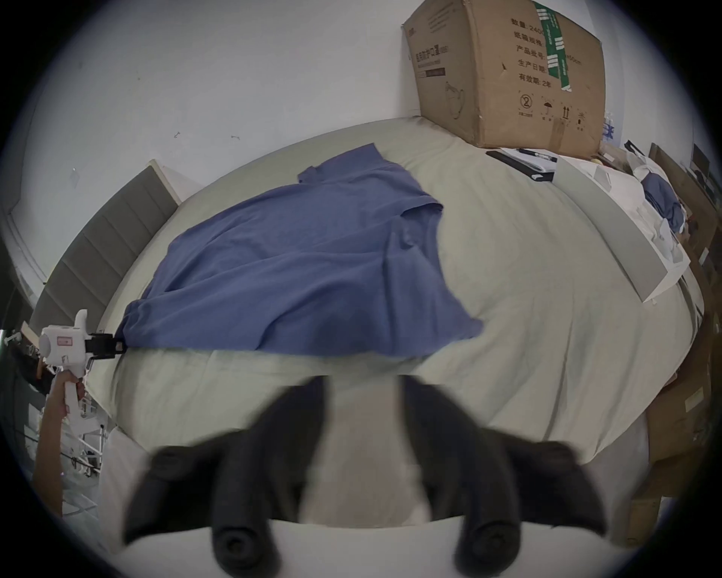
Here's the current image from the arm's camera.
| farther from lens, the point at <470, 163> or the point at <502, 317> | point at <470, 163> |
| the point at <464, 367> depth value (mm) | 147 |
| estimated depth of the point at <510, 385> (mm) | 127 |
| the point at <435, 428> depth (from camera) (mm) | 70 |
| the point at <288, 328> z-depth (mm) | 198 |
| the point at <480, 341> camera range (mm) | 156 |
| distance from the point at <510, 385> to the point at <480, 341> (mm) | 45 |
